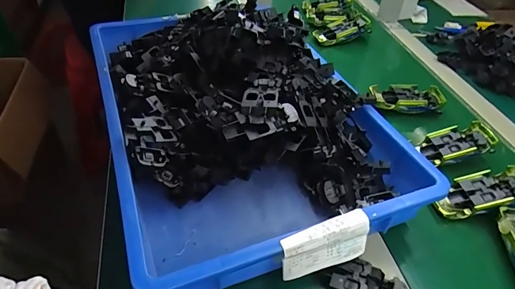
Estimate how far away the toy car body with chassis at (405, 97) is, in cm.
66.8
